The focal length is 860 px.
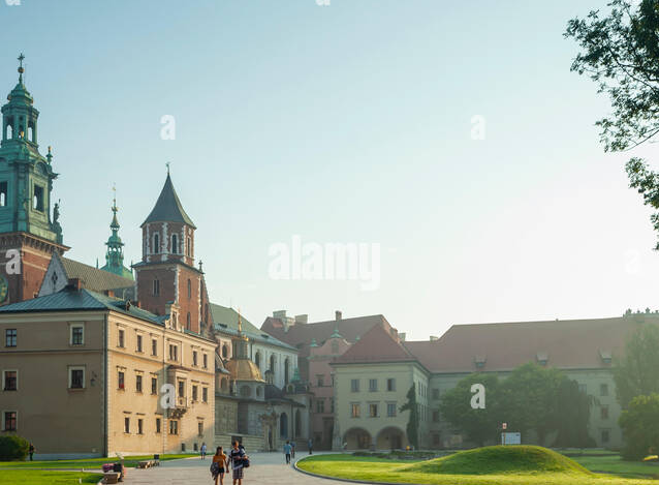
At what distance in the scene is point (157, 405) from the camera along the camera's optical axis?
6931cm

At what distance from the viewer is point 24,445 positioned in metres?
51.9

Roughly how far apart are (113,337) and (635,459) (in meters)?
38.4

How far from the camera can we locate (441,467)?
134 ft

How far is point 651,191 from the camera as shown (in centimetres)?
2303

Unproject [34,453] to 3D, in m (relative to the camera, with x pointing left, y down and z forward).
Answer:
(21.03, 15.04, 59.94)

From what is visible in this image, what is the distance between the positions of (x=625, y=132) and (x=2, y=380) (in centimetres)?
5172

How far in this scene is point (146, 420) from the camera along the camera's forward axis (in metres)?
66.6

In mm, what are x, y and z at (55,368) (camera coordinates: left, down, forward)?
(19829, 9150, 61277)

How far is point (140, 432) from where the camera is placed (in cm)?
6549

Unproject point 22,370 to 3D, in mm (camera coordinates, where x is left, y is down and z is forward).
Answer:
(22353, 9354, 61621)

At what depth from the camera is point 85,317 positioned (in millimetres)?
61587

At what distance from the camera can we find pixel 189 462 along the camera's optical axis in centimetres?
5459

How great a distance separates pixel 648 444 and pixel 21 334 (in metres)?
45.6

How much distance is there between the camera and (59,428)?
60559 mm
